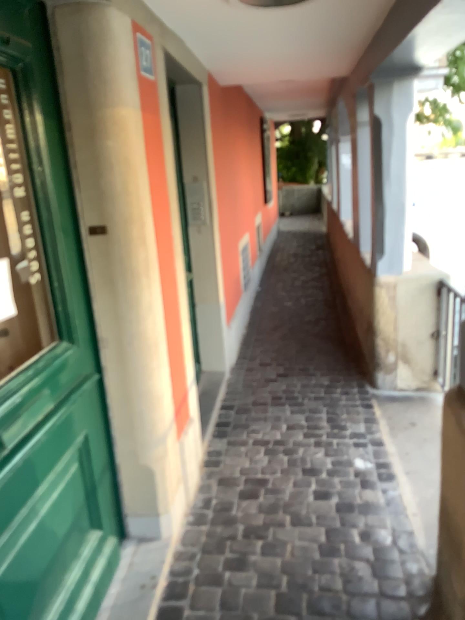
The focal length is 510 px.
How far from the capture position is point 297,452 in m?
2.65

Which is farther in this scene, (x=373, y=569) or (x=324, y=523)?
(x=324, y=523)

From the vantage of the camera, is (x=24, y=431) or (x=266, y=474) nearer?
(x=24, y=431)

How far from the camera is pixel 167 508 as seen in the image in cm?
205

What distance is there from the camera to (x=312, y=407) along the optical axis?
3131 mm

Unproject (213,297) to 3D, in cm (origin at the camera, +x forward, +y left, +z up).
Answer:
(348, 14, 7)

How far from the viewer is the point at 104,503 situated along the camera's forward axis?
184 centimetres

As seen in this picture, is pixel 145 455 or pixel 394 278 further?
pixel 394 278

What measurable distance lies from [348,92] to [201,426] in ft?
8.84

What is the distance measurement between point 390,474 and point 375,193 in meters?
1.61

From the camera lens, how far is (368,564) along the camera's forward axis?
188cm

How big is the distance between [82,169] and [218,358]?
2.23 metres

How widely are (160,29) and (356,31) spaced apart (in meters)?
0.93

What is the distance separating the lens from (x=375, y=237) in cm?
309

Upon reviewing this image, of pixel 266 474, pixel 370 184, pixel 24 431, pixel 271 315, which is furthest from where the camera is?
pixel 271 315

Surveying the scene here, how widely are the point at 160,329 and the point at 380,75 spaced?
6.44ft

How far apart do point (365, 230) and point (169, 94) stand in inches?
56.6

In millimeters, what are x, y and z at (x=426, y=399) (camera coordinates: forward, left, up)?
(3164, -1207, -573)

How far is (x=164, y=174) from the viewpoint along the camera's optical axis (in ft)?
6.86

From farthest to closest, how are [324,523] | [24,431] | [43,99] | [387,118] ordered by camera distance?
[387,118] > [324,523] > [43,99] > [24,431]

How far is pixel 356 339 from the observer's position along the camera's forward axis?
3994mm

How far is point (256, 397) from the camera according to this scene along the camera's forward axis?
331 centimetres

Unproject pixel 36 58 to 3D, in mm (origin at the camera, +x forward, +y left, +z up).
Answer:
(1466, 572, 725)
